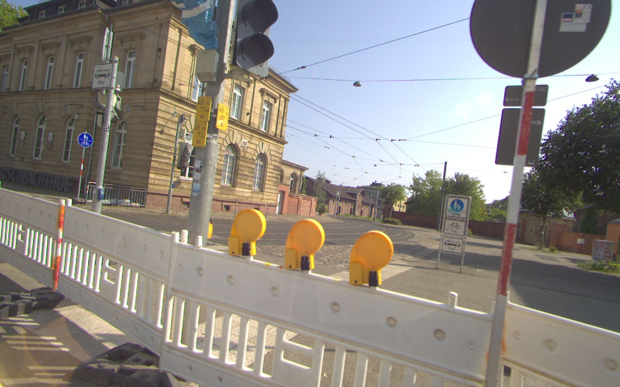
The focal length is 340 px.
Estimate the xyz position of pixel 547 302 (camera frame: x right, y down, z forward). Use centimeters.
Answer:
(499, 220, 715)

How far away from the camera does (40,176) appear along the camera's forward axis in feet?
67.2

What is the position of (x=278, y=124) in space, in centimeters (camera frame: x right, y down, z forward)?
(-251, -525, 2746)

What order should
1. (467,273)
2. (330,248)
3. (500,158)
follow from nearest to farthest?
(500,158), (467,273), (330,248)

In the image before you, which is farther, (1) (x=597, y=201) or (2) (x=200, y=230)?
(1) (x=597, y=201)

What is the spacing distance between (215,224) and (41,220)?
251cm

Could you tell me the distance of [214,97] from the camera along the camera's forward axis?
2.81 m

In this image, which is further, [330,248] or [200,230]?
[330,248]

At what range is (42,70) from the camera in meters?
22.6

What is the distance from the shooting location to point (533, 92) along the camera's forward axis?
164cm

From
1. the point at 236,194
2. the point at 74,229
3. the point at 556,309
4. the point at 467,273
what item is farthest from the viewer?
the point at 236,194

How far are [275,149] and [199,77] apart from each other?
24692mm

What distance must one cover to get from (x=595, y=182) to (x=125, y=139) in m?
24.0

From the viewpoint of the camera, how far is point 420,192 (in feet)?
193

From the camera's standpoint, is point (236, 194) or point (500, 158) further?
point (236, 194)

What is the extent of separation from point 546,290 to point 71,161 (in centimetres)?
2337

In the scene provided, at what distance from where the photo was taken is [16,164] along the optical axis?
23.0m

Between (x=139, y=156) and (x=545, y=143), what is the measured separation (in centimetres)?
1935

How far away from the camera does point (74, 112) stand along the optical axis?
2027 cm

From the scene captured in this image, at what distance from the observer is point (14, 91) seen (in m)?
23.3

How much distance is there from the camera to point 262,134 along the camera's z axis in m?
25.4

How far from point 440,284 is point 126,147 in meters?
17.6

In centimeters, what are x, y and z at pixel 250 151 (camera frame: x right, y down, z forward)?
(-423, -290, 2465)
